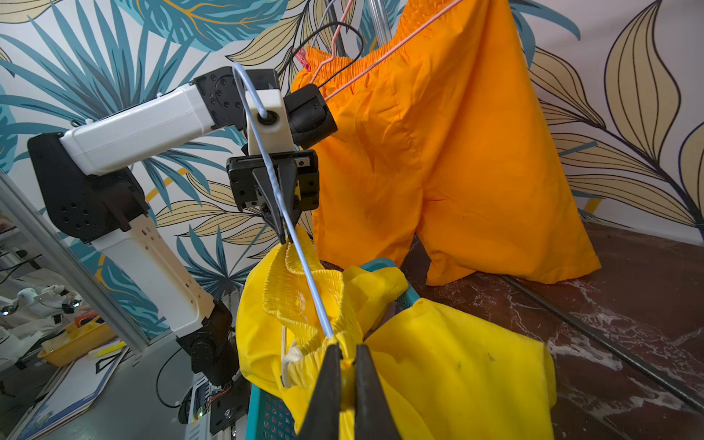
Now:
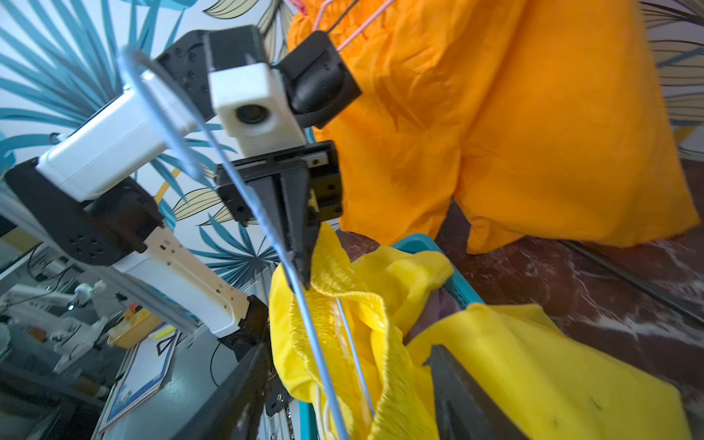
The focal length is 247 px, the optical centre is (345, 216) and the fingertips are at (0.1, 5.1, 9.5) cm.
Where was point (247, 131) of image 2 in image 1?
[261, 129]
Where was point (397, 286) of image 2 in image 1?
[359, 295]
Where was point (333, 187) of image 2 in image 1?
[312, 184]
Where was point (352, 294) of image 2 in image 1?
[318, 271]
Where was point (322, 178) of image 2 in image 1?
[305, 174]
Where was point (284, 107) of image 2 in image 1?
[286, 120]
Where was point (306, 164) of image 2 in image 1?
[295, 163]
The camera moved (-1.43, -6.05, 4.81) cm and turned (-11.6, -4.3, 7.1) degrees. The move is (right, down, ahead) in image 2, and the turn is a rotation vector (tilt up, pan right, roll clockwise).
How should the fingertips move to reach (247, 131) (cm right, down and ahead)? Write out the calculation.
In image 1: (261, 129)
Lens distortion: small, but non-square pixels can throw off triangulation
Estimated depth ≈ 15.1 cm
Right of the camera ≈ -6.0 cm
Down from the camera ≈ -4.8 cm
From the fingertips = (right, down, depth) − fingertips = (-6.0, -4.8, 15.1) − (0.1, 5.1, 9.5) = (-6.1, -9.9, 5.6) cm
Would the fingertips close on that exact spot? no
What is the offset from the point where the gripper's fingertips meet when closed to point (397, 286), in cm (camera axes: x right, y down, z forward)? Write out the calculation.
In image 1: (359, 295)
Lens distortion: small
Corrected for the turn = (359, 295) rotated by (11.6, 4.3, -7.1) degrees = (383, 240)
Shift in y = 240 − 286 = -46 px
Pixels from centre = 240 − 216 = 24 px
Depth = (focal length × move down − pixels from centre × move ahead) ÷ shift = (247 × (-6.05) − 24 × 4.81) ÷ (-46) = (-1494.35 − 115.44) ÷ (-46) = -1609.79 ÷ (-46) = 35.0 cm
Right of the camera ≈ 7.3 cm
Down from the camera ≈ 9.3 cm
From the fingertips = (right, down, depth) − fingertips = (7.3, 9.3, 35.0) − (0.1, 5.1, 9.5) = (7.2, 4.2, 25.5) cm
Would the fingertips close on that exact spot? no
